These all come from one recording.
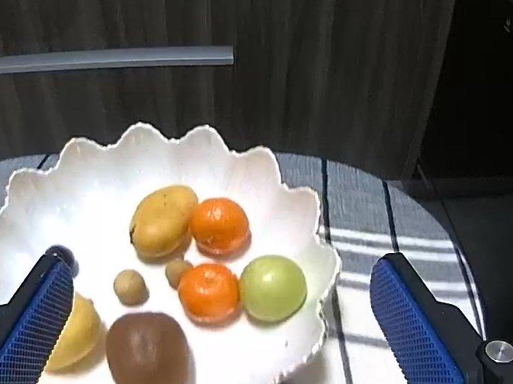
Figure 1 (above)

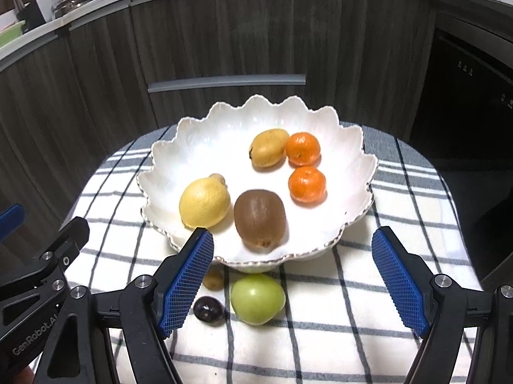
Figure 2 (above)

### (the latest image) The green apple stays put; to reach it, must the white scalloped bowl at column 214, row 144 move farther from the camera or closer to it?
closer

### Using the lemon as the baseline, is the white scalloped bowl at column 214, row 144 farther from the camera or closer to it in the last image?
farther

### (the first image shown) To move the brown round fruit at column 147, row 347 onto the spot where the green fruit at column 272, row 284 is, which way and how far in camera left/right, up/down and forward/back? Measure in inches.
3.2 inches to the right, 1.2 inches up, 1.3 inches forward

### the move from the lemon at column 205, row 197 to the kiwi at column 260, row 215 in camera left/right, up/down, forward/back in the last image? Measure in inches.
2.3 inches to the right, 0.6 inches down, 0.5 inches back

